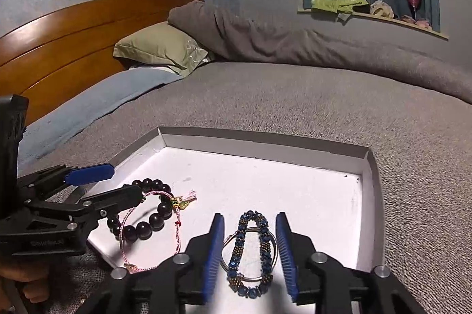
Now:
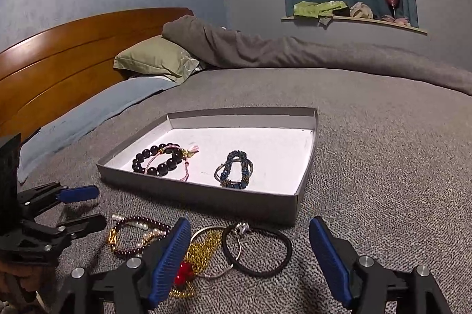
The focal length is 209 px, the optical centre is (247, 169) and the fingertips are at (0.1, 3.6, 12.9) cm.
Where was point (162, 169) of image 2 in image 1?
[143, 230]
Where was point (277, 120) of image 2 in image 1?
[310, 157]
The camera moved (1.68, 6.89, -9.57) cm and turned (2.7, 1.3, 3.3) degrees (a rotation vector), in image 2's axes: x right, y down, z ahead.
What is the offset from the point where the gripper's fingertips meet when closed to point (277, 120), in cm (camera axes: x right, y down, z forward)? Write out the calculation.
In image 1: (310, 157)
Lens distortion: small
Without the rotation = (310, 157) rotated by (-2.7, -1.3, -3.3) degrees = (304, 163)
Parallax in y = 163 - 120 = 43 px
Pixels from centre = 163 - 169 = -6 px
Depth = (focal length · move down - pixels from centre · move ahead) / parallax = (209 · 6.89 - (-6) · (-9.57)) / 43 = (1440.01 - 57.42) / 43 = 1382.59 / 43 = 32.2 cm
Right of the camera = (x - centre x) · depth / focal length = (277 - 247) · 32.2 / 209 = 4.6 cm
Down from the camera = (y - centre y) · depth / focal length = (120 - 169) · 32.2 / 209 = -7.5 cm
From the fingertips = (right, down, depth) - fingertips = (4.6, -7.5, 32.2) - (0.1, 3.6, 12.9) = (4.5, -11.1, 19.3) cm
Is that point where the fingertips would close? no
